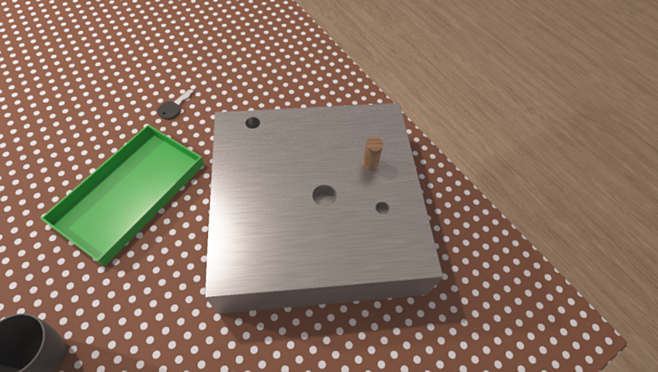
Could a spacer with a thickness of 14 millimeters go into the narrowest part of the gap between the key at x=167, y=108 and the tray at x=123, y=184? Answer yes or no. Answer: yes
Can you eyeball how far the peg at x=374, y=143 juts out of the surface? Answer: about 32 millimeters
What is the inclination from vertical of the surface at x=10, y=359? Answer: about 11°
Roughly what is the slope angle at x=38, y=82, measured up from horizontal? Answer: about 0°
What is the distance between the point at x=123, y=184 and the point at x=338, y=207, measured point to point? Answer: about 244 millimeters
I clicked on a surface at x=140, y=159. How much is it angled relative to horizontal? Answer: about 0°
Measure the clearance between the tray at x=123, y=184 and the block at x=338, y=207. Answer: about 21 millimeters
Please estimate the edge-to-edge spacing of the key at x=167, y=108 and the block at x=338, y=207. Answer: about 74 millimeters
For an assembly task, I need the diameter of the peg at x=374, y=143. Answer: about 16 millimeters
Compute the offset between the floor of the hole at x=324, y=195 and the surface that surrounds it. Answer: about 13 millimeters
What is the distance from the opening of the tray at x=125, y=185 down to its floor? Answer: about 13 millimeters
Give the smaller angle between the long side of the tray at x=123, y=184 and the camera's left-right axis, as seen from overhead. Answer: about 57°
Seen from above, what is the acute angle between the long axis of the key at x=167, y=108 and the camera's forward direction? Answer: about 31°
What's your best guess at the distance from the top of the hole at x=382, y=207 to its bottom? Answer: about 10 millimeters
